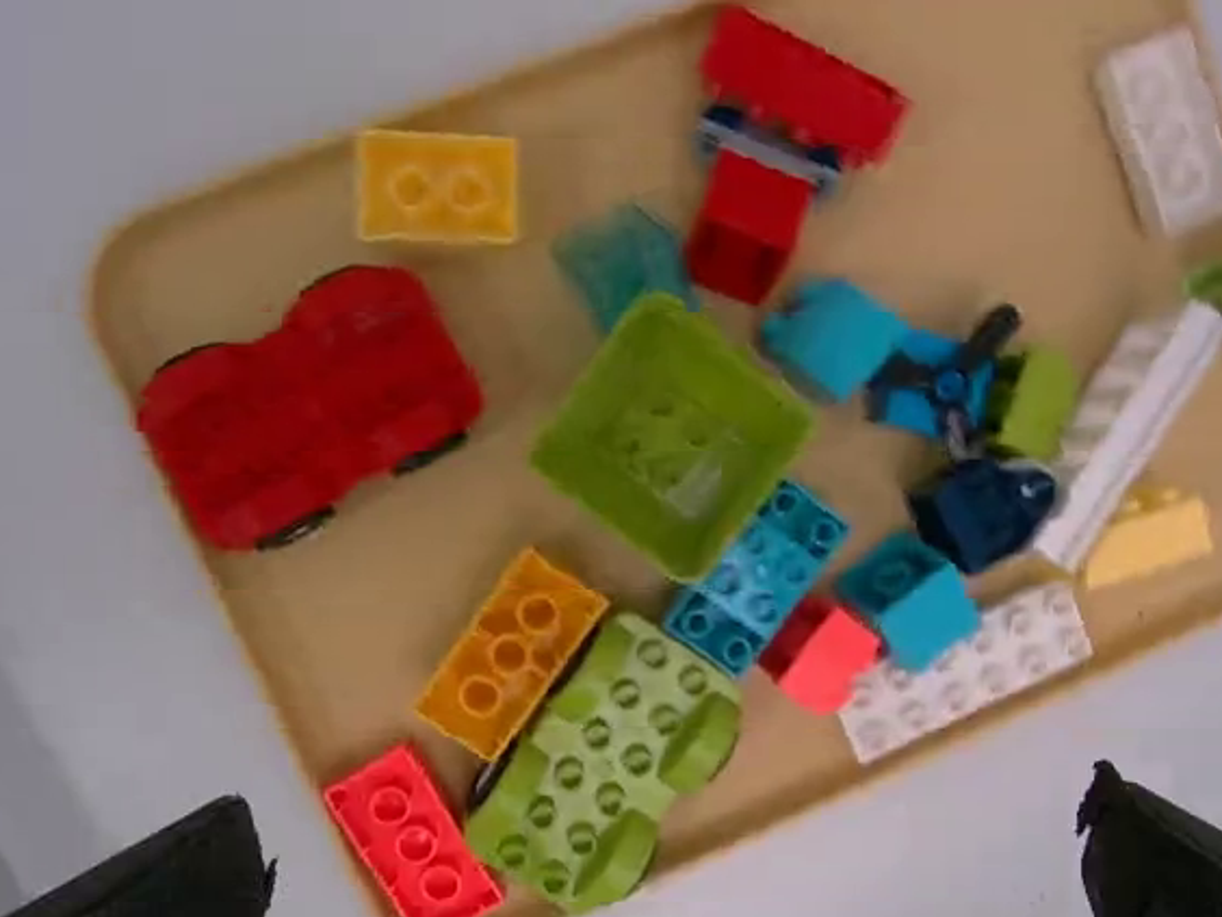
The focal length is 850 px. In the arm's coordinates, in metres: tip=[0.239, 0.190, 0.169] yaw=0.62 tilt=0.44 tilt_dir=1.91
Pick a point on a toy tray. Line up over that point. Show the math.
Toy tray: at (352, 629)
Going straight down, the gripper lands at: (601, 619)
Error right in the picture ≈ -0.083 m
Error up in the picture ≈ -0.006 m
Picture right, in the arm's axes = (cos(yaw), sin(yaw)) = (cos(0.62), sin(0.62)) = (0.814, 0.581)
Picture up, in the arm's axes = (-sin(yaw), cos(yaw)) = (-0.581, 0.814)
Move = error right * picture right + error up * picture up = -0.083 * (0.814, 0.581) + (-0.006) * (-0.581, 0.814) = (-0.064, -0.053) m
Target = tip + move = (0.239, 0.190) + (-0.064, -0.053) = (0.175, 0.137) m
Distance to move = sqrt((-0.064)^2 + (-0.053)^2) = 0.083 m
Lined up before the move (within 0.02 m)? 0.083 >= 0.02, so no
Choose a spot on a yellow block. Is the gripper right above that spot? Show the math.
Yellow block: at (438, 189)
Going straight down, the gripper lands at: (601, 619)
Error right in the picture ≈ -0.049 m
Error up in the picture ≈ 0.133 m
Picture right, in the arm's axes = (cos(yaw), sin(yaw)) = (cos(0.62), sin(0.62)) = (0.814, 0.581)
Picture up, in the arm's axes = (-sin(yaw), cos(yaw)) = (-0.581, 0.814)
Move = error right * picture right + error up * picture up = -0.049 * (0.814, 0.581) + 0.133 * (-0.581, 0.814) = (-0.117, 0.080) m
Target = tip + move = (0.239, 0.190) + (-0.117, 0.080) = (0.122, 0.270) m
Distance to move = sqrt((-0.117)^2 + 0.080^2) = 0.142 m
Lined up (within 0.02 m)? 0.142 >= 0.02, so no
